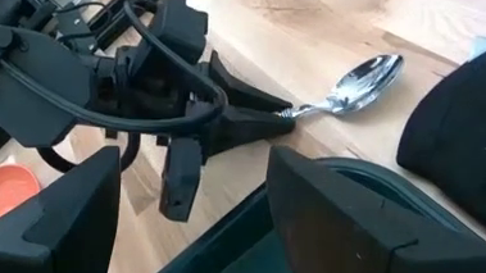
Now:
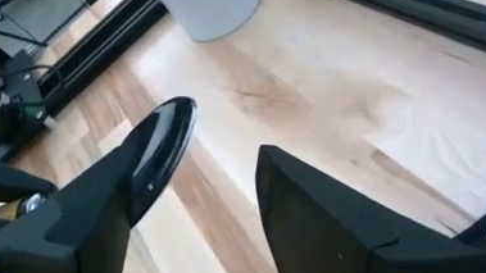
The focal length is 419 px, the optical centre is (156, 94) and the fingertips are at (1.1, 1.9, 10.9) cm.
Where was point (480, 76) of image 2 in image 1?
out of view
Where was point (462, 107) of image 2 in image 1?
out of view
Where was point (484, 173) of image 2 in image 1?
[473, 36]
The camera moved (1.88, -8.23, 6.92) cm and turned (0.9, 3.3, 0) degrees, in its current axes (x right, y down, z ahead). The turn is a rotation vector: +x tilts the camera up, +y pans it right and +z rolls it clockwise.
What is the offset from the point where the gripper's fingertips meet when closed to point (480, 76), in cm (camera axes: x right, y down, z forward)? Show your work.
Match in image 1: out of view, so can't triangulate
Depth by eye ≈ 26.7 cm
Right of the camera ≈ 20.9 cm
Down from the camera ≈ -1.2 cm
From the fingertips = (right, down, depth) − fingertips = (20.9, -1.2, 26.7) − (1.1, 1.9, 10.9) = (19.8, -3.1, 15.8) cm
Would the fingertips close on that exact spot? no
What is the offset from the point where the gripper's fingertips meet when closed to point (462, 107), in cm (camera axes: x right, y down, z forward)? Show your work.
Match in image 1: out of view, so can't triangulate
Depth by eye ≈ 26.3 cm
Right of the camera ≈ 19.5 cm
Down from the camera ≈ 0.8 cm
From the fingertips = (right, down, depth) − fingertips = (19.5, 0.8, 26.3) − (1.1, 1.9, 10.9) = (18.4, -1.1, 15.4) cm
Would the fingertips close on that exact spot? no
